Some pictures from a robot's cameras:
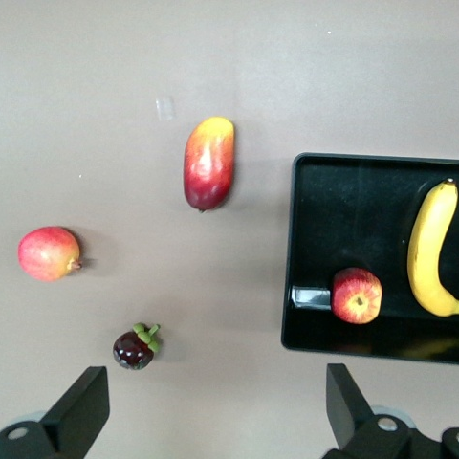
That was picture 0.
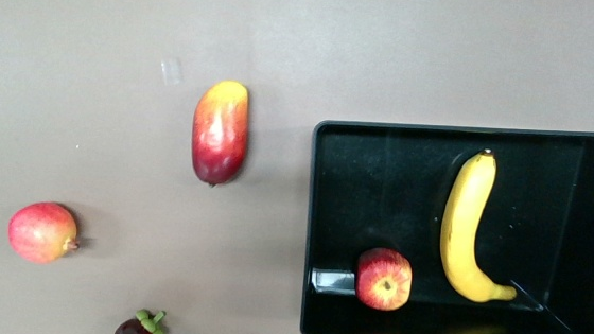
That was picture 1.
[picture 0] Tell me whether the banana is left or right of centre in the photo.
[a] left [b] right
[b]
